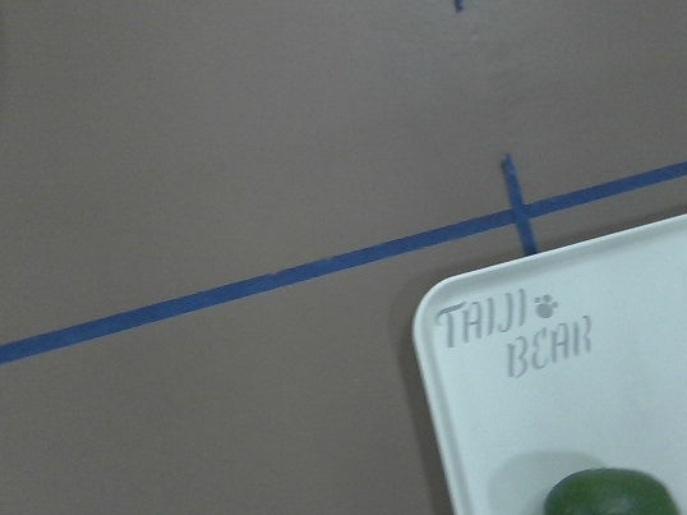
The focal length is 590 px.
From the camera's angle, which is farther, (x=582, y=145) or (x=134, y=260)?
(x=582, y=145)

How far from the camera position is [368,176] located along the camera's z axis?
0.338 m

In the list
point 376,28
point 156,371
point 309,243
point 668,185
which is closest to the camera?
point 156,371

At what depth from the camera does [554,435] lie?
34.4 centimetres

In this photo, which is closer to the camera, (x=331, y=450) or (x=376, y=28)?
(x=331, y=450)

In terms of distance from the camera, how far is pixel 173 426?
0.305m

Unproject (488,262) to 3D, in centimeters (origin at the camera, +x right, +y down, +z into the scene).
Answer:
(8.5, 0.3, 34.7)

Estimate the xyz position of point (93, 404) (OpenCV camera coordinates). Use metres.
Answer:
(-0.124, 0.073, 0.299)

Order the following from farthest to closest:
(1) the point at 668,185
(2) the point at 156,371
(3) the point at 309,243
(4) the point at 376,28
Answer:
(1) the point at 668,185 > (4) the point at 376,28 > (3) the point at 309,243 > (2) the point at 156,371

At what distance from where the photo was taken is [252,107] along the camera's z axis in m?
0.330

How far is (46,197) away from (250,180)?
101mm

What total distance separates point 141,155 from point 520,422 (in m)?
0.258

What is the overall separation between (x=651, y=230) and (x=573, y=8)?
150mm

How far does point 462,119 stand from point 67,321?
0.798ft

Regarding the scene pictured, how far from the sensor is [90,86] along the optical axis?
1.033ft

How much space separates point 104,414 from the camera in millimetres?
299

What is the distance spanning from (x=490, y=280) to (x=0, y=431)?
0.874 feet

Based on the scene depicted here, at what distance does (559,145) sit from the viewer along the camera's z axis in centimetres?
36.4

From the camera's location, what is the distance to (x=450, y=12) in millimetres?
359

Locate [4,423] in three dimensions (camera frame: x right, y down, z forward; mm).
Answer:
(-163, 80, 290)

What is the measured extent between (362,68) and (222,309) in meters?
0.158

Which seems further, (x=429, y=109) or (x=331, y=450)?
(x=429, y=109)

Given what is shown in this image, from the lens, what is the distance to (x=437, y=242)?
0.342 meters
